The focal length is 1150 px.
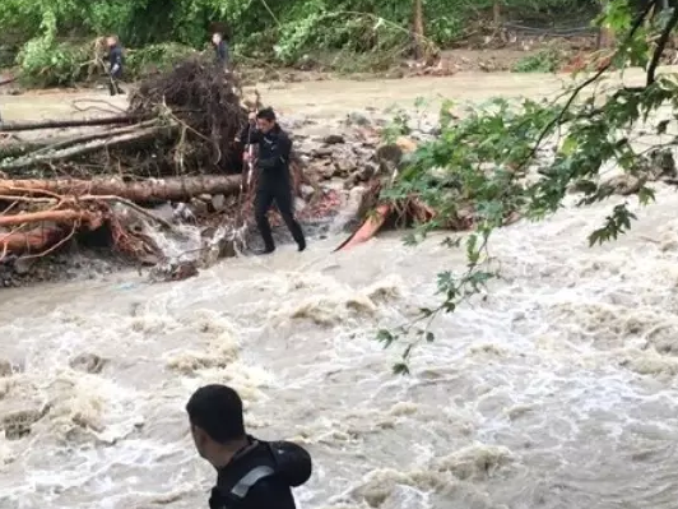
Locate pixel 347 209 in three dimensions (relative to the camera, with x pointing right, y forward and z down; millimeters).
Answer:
(88, 13799, -537)

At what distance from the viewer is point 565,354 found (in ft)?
32.3

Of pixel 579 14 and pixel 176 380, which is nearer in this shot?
pixel 176 380

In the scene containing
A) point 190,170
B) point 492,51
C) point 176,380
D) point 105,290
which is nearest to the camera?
point 176,380

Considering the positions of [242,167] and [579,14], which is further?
[579,14]

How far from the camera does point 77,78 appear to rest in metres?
23.2

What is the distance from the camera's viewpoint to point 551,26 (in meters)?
27.6

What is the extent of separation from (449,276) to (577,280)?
743 cm

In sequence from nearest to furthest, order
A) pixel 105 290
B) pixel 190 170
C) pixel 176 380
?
pixel 176 380, pixel 105 290, pixel 190 170

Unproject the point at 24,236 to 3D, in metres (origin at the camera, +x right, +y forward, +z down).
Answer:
(-3.28, 11.75, -0.18)

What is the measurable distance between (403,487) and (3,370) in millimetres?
3891

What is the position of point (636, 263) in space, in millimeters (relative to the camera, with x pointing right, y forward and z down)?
(2899, 11607, 81)

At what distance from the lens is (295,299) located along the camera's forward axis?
434 inches

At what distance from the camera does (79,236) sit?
12.5 m

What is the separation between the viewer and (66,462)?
26.8ft

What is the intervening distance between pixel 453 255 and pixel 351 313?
1785mm

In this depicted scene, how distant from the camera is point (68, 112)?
750 inches

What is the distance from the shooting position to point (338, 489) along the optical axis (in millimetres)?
7532

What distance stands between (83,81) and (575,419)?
16938mm

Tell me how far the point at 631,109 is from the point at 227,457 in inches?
70.8

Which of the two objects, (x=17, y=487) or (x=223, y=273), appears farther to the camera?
(x=223, y=273)

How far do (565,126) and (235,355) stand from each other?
233 inches

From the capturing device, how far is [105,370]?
9682mm
